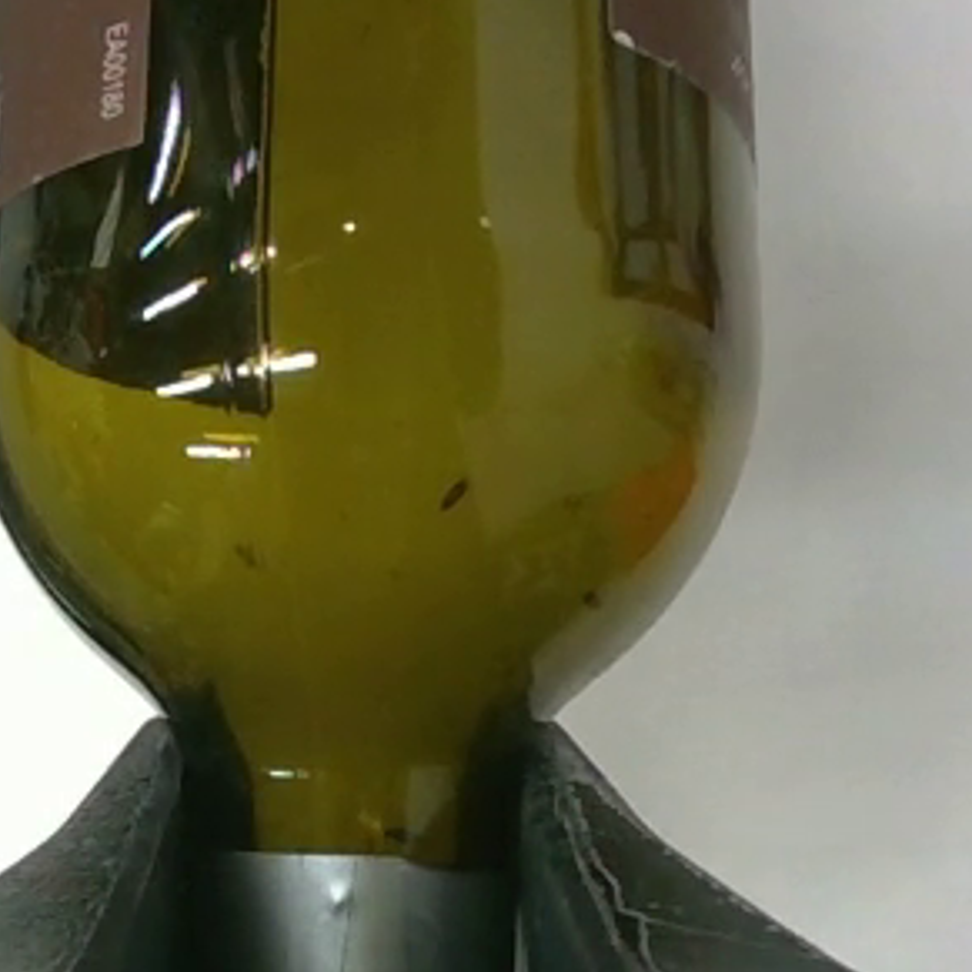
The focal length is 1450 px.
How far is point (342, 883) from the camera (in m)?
0.12
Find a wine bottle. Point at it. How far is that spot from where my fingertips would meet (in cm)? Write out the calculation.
Where the fingertips would meet: pixel (361, 746), depth ≈ 15.0 cm
Wine bottle: pixel (372, 278), depth ≈ 11.0 cm
Ahead = object depth - fingertip depth = 11.0 - 15.0 = -4.0 cm
Right of the fingertips ≈ 0.1 cm
Down from the fingertips ≈ -4.0 cm
Straight-line distance = √(ahead² + right² + down²) = √((-4.0)² + 0.1² + (-4.0)²) = 5.7 cm
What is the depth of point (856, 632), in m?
0.24
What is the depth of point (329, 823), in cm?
11.8
